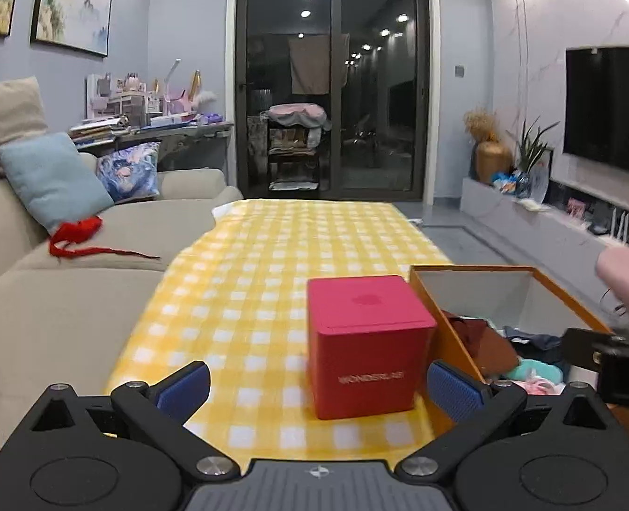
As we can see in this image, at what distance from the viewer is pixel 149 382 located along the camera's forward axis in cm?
39.3

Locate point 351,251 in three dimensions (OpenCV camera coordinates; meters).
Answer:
(0.086, -0.010, 0.811)

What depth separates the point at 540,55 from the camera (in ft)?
5.922

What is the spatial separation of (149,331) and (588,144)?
2.163 metres

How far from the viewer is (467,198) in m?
2.738

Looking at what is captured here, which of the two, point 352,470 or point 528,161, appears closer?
point 352,470

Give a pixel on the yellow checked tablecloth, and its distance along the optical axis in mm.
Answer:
[242, 296], 611 mm

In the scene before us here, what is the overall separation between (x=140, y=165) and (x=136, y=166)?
0.016 metres

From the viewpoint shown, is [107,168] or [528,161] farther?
[528,161]

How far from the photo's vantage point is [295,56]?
8.747 ft

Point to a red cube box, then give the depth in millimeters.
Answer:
(366,343), 314 millimeters

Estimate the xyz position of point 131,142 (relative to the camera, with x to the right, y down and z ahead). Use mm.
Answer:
(-970, -613, 1607)

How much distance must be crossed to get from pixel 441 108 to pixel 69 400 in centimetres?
319.7

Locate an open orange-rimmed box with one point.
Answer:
(523, 296)

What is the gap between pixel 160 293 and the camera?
1.973ft

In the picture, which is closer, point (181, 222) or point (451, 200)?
point (181, 222)

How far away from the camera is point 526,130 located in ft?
6.881

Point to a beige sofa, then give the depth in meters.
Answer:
(36, 306), 0.548 meters

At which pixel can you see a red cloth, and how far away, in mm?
[78, 235], 844 mm

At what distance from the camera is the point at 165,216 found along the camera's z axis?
1.136 meters

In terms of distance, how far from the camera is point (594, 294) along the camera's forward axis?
4.391 feet

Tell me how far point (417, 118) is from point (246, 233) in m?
2.548
